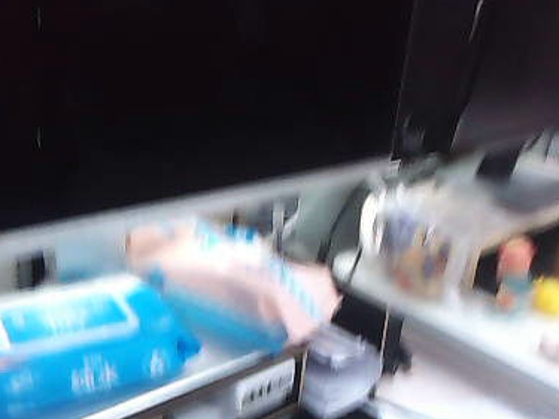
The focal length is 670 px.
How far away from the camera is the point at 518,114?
1.056 m

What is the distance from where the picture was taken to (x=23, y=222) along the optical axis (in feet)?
1.663

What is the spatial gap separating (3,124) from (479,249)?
24.58 inches

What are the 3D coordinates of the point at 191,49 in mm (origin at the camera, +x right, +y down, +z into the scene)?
(-71, -129, 560)

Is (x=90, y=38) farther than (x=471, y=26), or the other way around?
(x=471, y=26)

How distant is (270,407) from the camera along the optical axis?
2.195ft

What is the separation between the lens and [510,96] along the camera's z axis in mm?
1025

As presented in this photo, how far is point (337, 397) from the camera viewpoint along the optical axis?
681 mm

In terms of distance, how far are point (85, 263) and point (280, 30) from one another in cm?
28.7

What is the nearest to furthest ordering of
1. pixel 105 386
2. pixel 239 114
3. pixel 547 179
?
pixel 105 386
pixel 239 114
pixel 547 179

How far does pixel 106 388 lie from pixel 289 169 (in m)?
0.270

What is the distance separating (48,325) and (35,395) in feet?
0.221

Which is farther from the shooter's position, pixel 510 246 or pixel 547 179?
pixel 547 179

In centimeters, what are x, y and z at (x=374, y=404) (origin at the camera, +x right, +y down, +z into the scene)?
(11.0, 22.5, 76.4)

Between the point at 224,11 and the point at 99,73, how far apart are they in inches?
4.79

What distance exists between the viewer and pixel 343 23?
2.177ft

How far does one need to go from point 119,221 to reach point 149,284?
0.509 feet

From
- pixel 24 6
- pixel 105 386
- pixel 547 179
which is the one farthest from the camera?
pixel 547 179

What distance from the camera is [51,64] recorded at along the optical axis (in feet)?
1.605

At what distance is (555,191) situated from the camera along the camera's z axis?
3.714 feet

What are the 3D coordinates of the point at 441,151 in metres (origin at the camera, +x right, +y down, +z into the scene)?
(0.232, -0.083, 0.961)

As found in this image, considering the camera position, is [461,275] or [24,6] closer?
[24,6]

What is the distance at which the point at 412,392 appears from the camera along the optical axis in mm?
790
